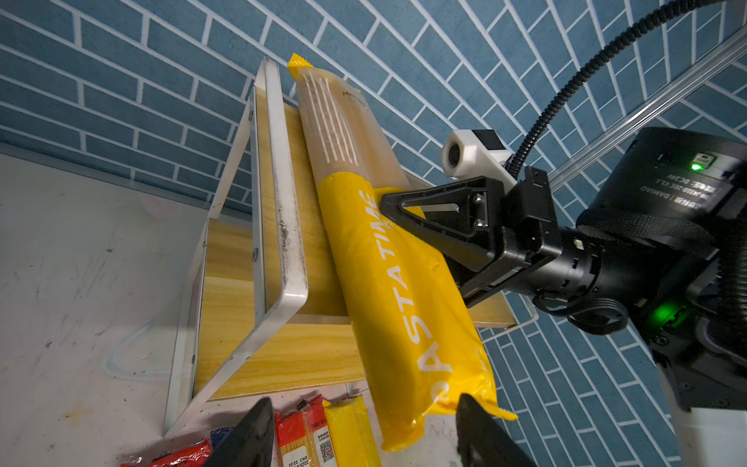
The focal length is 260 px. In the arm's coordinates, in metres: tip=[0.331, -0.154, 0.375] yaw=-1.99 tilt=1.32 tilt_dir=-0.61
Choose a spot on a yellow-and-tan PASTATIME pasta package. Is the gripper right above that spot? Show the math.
Yellow-and-tan PASTATIME pasta package: pixel (388, 290)
Where the gripper would land: below the picture
Offset right in the picture ≈ 0.008 m
Offset up in the picture ≈ 0.045 m
Picture right, in the arm's axes = (cos(yaw), sin(yaw)) = (cos(-1.99), sin(-1.99)) = (-0.407, -0.913)
Picture up, in the arm's axes = (-sin(yaw), cos(yaw)) = (0.913, -0.407)
Move = offset right · picture right + offset up · picture up = 0.008 · (-0.407, -0.913) + 0.045 · (0.913, -0.407) = (0.038, -0.026) m
Target = tip + move = (0.331, -0.154) + (0.038, -0.026) = (0.369, -0.180) m
Length of the move = √(0.038² + (-0.026)²) = 0.046 m
Lined up (within 0.02 m)? 0.046 ≥ 0.02, so no
